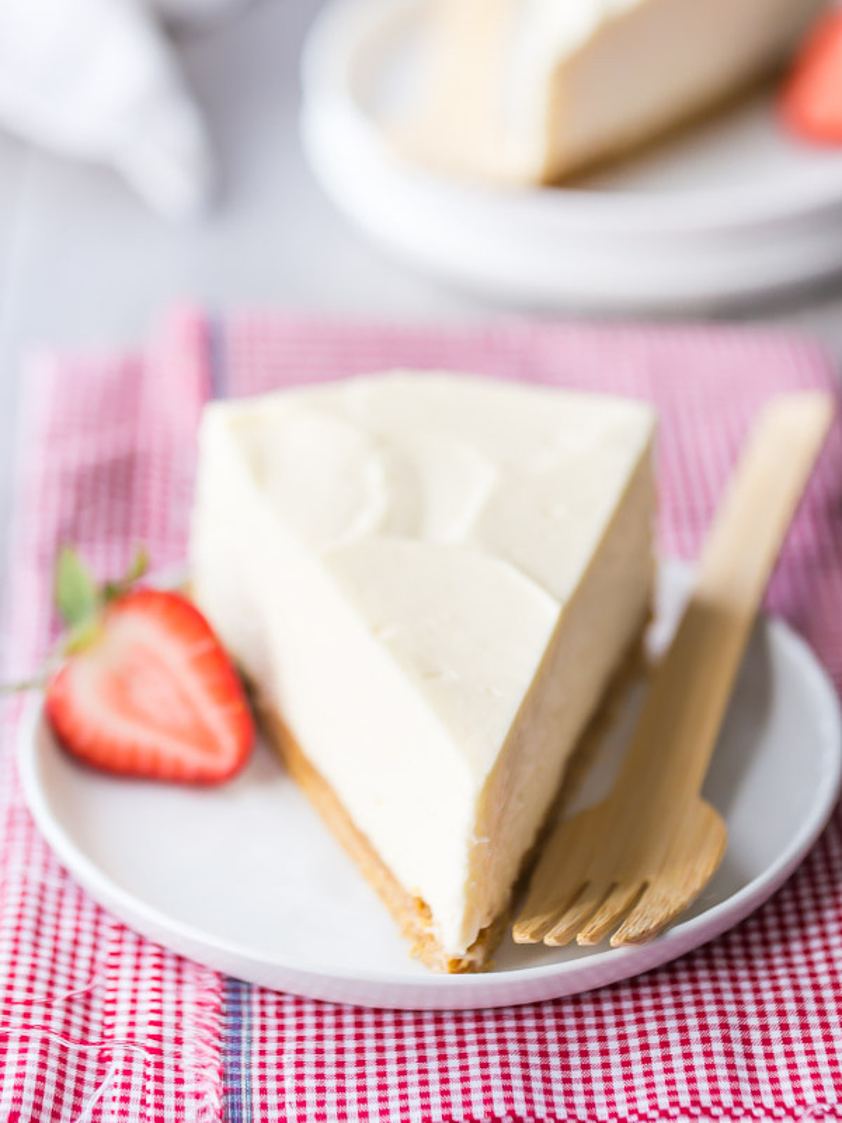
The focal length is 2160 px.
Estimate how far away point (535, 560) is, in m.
0.355
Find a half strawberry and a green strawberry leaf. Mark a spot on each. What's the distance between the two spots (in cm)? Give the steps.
Half strawberry: pixel (143, 684), depth ≈ 37.2 cm
Green strawberry leaf: pixel (75, 588), depth ≈ 37.9 cm
Difference in the image plane ≈ 2.1 cm
Depth difference = 37.9 − 37.2 = 0.7 cm
Total distance = √(difference in the image plane² + depth difference²) = √(2.1² + 0.7²) = 2.2 cm
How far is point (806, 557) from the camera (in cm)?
43.5
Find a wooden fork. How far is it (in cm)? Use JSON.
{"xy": [678, 718], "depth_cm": 37.2}
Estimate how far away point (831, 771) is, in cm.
36.2
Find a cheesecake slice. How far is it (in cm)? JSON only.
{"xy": [427, 612], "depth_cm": 34.4}
